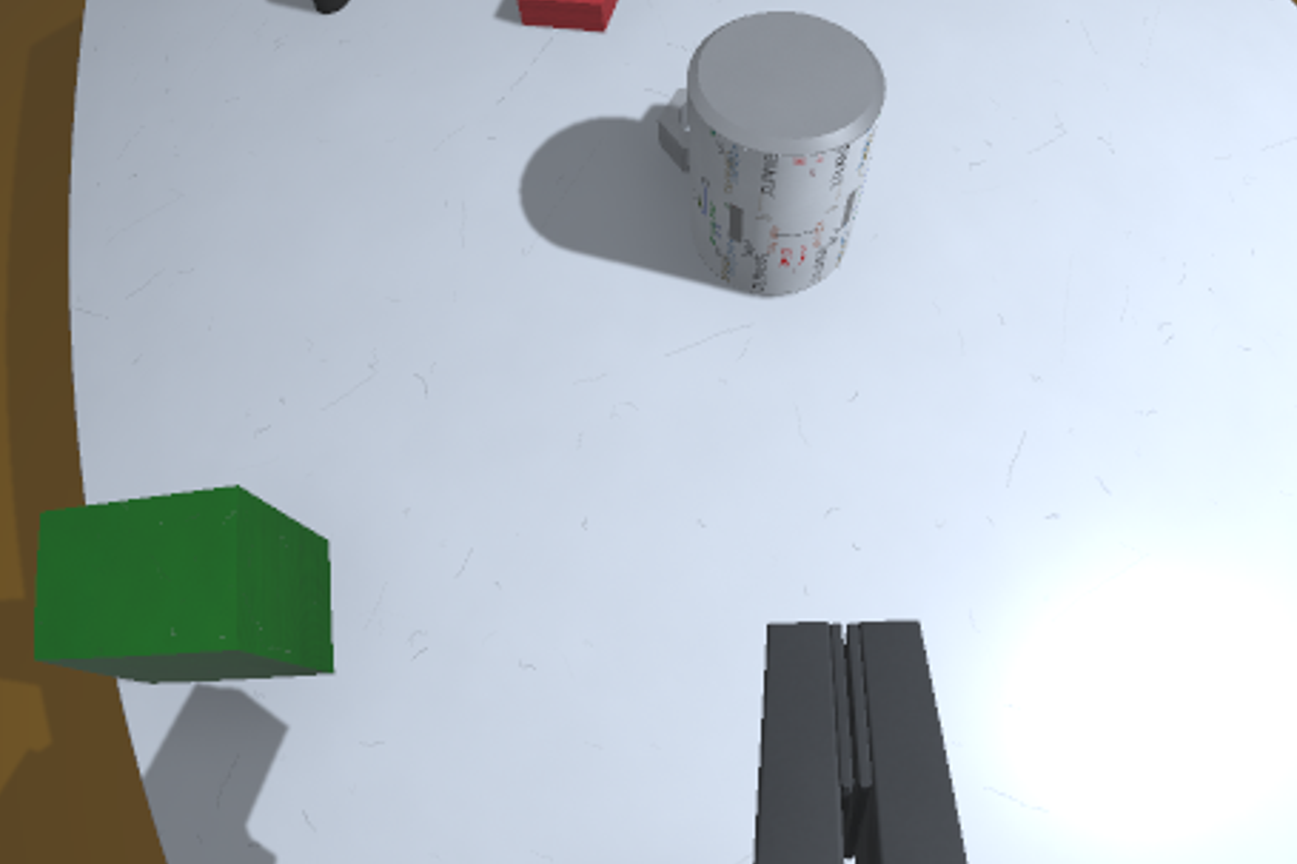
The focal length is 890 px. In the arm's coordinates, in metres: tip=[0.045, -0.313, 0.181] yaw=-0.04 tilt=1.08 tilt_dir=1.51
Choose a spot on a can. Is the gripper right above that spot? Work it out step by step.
Can: pixel (779, 146)
Where the gripper would land, going straight down: (757, 720)
Offset right in the image ≈ 0.003 m
Offset up in the image ≈ 0.186 m
Image right, in the arm's axes = (cos(yaw), sin(yaw)) = (cos(-0.04), sin(-0.04)) = (0.999, -0.040)
Image up, in the arm's axes = (-sin(yaw), cos(yaw)) = (0.040, 0.999)
Move = offset right * image right + offset up * image up = 0.003 * (0.999, -0.040) + 0.186 * (0.040, 0.999) = (0.010, 0.186) m
New position = tip + move = (0.045, -0.313) + (0.010, 0.186) = (0.055, -0.127) m
Distance to move = sqrt(0.010^2 + 0.186^2) = 0.186 m
Lined up (within 0.02 m)? 0.186 >= 0.02, so no
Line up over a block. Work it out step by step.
Block: pixel (183, 588)
Where the gripper would land, going straight down: (757, 720)
Offset right in the image ≈ -0.202 m
Offset up in the image ≈ 0.030 m
Image right, in the arm's axes = (cos(yaw), sin(yaw)) = (cos(-0.04), sin(-0.04)) = (0.999, -0.040)
Image up, in the arm's axes = (-sin(yaw), cos(yaw)) = (0.040, 0.999)
Move = offset right * image right + offset up * image up = -0.202 * (0.999, -0.040) + 0.030 * (0.040, 0.999) = (-0.201, 0.038) m
New position = tip + move = (0.045, -0.313) + (-0.201, 0.038) = (-0.156, -0.275) m
Distance to move = sqrt((-0.201)^2 + 0.038^2) = 0.205 m
Already lined up (within 0.02 m)? 0.205 >= 0.02, so no
